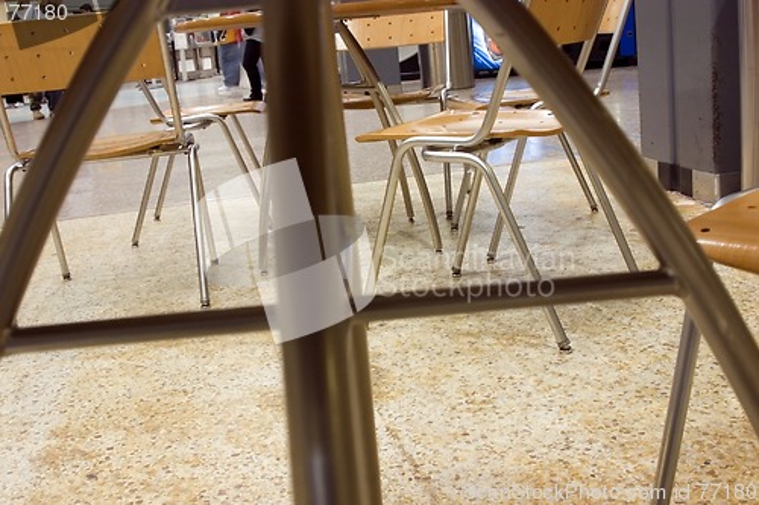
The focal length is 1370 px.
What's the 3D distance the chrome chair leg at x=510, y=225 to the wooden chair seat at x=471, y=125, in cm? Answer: 29 centimeters.
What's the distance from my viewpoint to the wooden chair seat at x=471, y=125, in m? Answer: 2.96 meters.
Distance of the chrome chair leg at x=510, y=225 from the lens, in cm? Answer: 279 centimeters.
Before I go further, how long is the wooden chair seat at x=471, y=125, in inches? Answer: 17 inches.
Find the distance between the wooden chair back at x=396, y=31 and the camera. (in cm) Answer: 409 centimeters.
